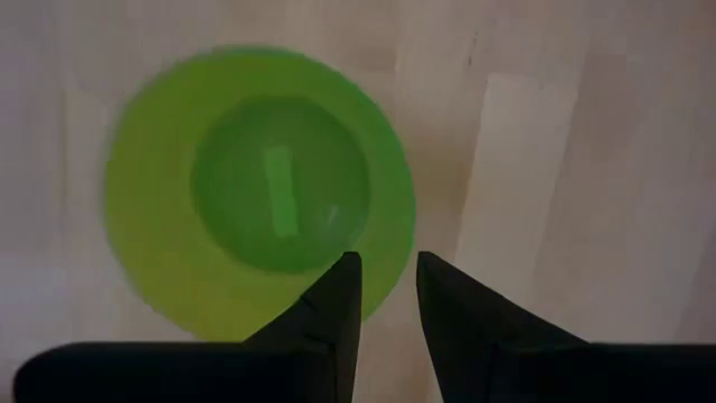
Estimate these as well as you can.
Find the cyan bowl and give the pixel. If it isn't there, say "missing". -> missing
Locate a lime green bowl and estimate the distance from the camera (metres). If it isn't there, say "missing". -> [258, 190], 0.174 metres
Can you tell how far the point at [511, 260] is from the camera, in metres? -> 0.186 metres.
